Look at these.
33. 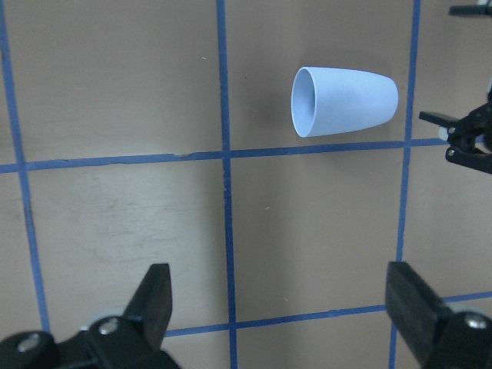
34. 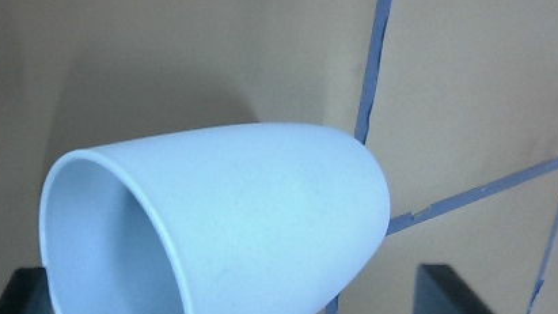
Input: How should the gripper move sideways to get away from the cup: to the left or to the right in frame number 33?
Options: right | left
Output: left
